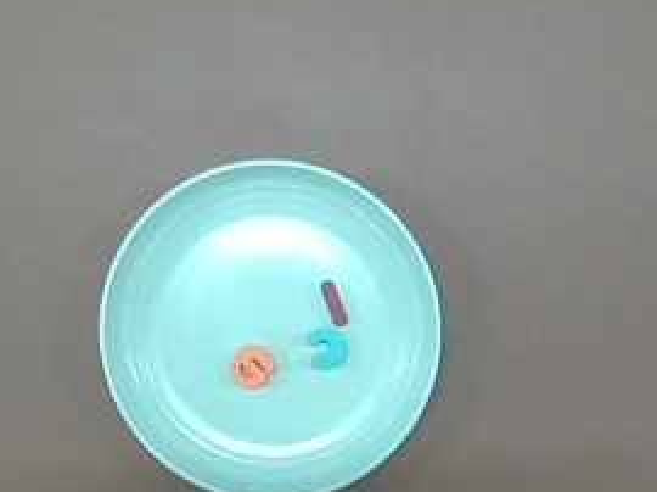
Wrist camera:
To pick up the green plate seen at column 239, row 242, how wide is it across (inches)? 7.8 inches.
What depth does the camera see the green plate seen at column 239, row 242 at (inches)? 21.8 inches.
